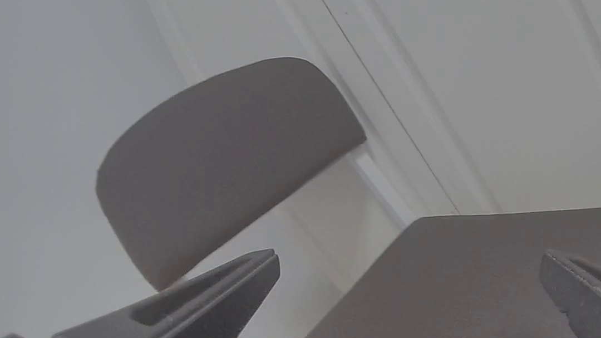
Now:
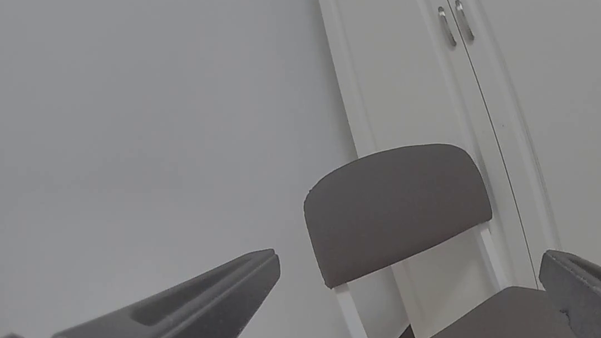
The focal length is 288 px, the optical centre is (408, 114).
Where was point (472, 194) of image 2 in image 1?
[332, 115]
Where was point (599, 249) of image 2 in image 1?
[516, 142]
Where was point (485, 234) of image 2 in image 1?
[364, 160]
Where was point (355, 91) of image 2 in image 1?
[178, 33]
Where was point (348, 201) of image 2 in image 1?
[144, 169]
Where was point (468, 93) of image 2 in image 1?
out of view
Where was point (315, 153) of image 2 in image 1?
hidden
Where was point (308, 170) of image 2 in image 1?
hidden
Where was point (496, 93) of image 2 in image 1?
out of view
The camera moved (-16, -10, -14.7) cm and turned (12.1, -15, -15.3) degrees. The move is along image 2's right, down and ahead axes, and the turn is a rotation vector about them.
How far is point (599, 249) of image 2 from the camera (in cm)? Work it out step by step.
Match in image 1: (516, 142)
Lens distortion: too large to triangulate
Depth: about 53.3 cm
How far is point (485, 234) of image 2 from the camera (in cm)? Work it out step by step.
Match in image 1: (364, 160)
Lens distortion: too large to triangulate
Depth: about 61.8 cm
